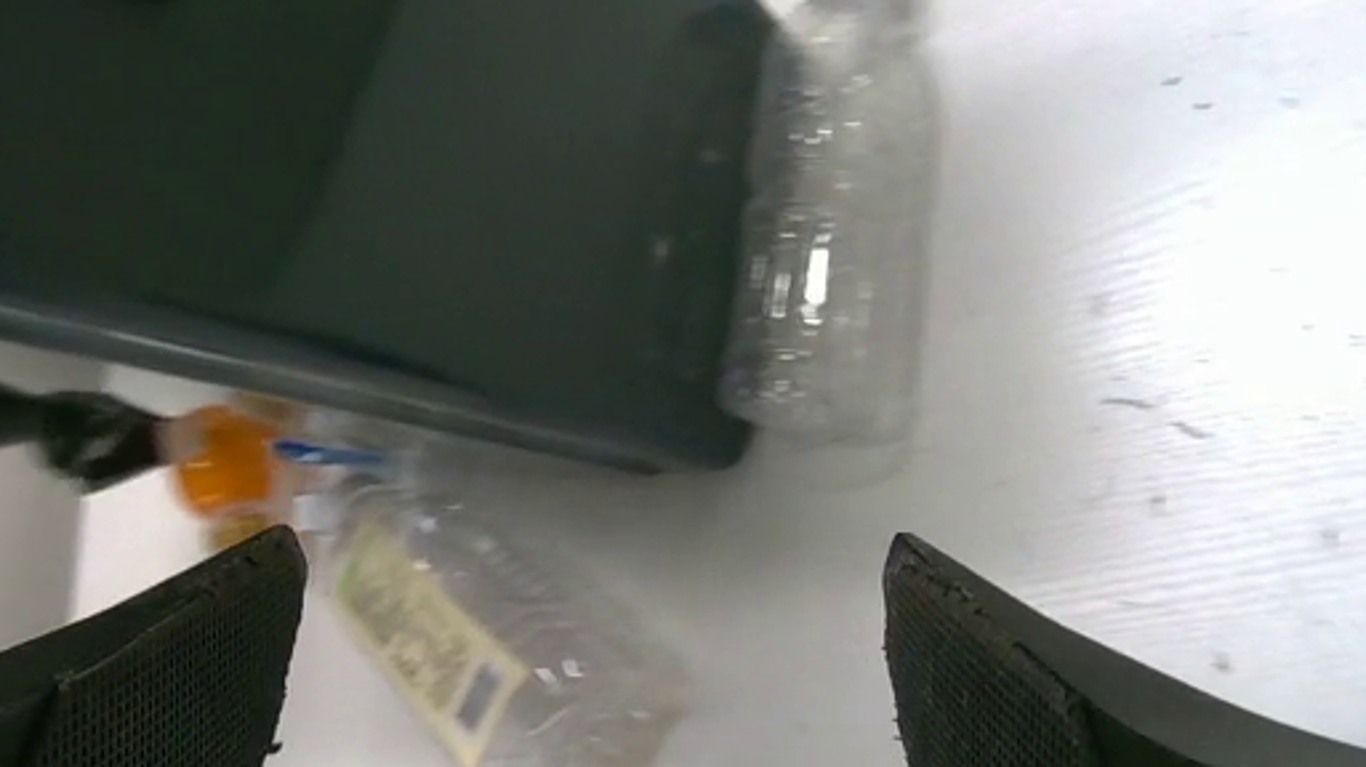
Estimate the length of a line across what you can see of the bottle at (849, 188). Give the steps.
Physical size ~ 7.0 cm
Endpoints: (752, 178), (922, 197)
Size in the image = sqrt((922 - 752)**2 + (197 - 178)**2) = 171 px
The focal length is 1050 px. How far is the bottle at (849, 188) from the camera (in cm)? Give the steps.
Distance = focal length * physical size / size in the image = 1050 * 7.0 / 171 = 43.0 cm
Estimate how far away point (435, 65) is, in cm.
30.6
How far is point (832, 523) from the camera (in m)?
0.432
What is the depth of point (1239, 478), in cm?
33.6
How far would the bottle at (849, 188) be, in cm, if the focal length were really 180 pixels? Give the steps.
Distance = focal length * physical size / size in the image = 180 * 7.0 / 171 = 7.4 cm
